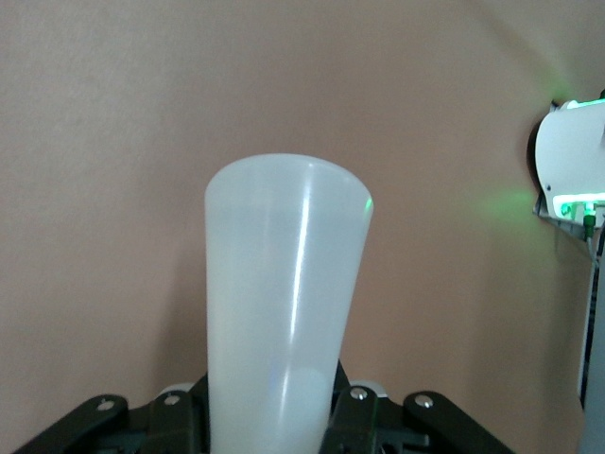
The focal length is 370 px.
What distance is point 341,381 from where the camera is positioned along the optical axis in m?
0.13

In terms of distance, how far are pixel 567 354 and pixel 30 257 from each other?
70.1cm

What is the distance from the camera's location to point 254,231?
0.10 metres

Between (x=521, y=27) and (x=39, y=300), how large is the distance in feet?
2.16

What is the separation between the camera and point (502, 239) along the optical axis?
19.29 inches

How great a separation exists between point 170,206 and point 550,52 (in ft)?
2.02

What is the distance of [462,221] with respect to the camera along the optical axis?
1.474ft

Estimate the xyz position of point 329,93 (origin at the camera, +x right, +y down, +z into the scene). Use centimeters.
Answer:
(2.4, -13.2, 35.5)

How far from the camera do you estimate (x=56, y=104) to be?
24.5cm

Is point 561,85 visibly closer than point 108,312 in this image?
No

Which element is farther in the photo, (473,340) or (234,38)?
(473,340)

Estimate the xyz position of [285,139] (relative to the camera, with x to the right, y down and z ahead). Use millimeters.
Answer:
(-17, -80, 330)

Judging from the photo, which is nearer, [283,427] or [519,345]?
[283,427]

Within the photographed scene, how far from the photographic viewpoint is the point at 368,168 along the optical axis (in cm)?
37.6

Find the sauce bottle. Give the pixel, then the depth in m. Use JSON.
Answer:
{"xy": [284, 312], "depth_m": 0.106}

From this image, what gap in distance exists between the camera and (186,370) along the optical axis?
11.13 inches

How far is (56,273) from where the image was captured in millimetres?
243

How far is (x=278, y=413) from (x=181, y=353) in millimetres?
200
